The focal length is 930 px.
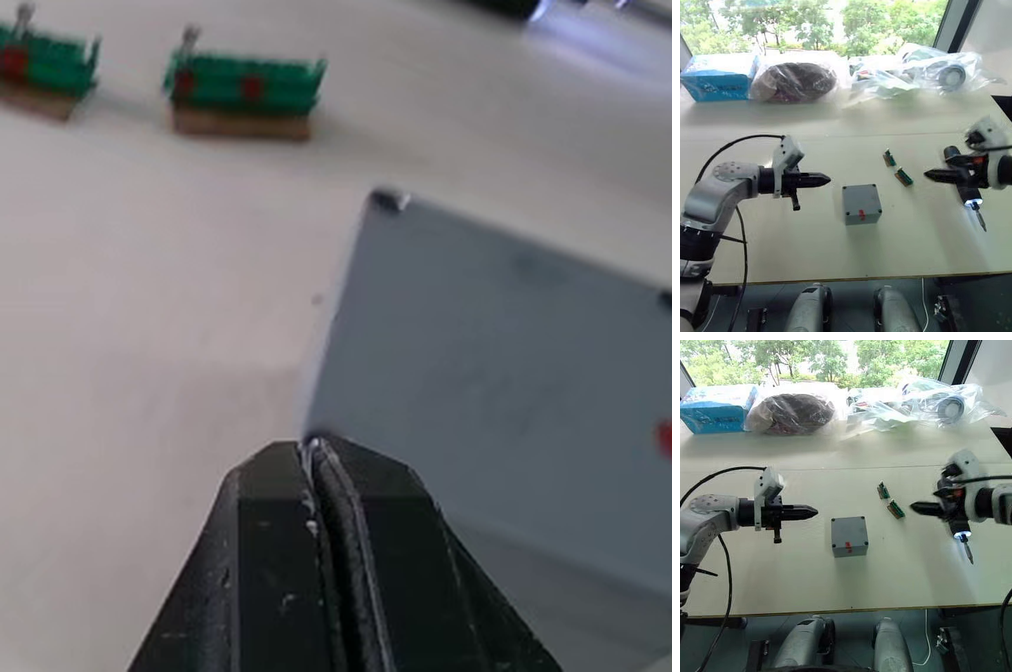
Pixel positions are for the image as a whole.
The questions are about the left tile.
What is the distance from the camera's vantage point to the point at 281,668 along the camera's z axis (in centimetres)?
6.1

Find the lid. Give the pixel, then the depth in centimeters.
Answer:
(510, 388), 17.1 centimeters

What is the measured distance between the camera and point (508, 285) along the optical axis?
0.191 m

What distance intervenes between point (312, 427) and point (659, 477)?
0.063 metres

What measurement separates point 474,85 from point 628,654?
0.785 feet

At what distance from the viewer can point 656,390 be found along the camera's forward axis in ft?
0.598

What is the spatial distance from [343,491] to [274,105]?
231 mm

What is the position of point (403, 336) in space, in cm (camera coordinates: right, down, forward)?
(1.2, 0.0, 17.2)

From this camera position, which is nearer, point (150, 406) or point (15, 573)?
point (15, 573)

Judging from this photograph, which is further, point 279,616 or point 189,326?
point 189,326

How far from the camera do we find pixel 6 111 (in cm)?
27.0

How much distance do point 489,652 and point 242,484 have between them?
0.080 feet

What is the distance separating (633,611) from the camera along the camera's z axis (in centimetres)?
15.6

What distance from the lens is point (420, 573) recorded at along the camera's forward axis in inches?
2.72

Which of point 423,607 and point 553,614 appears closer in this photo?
point 423,607

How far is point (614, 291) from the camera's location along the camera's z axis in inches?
7.87

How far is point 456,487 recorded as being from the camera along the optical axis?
0.152 metres

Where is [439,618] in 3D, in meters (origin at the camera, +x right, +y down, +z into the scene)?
(0.007, 0.020, 0.066)
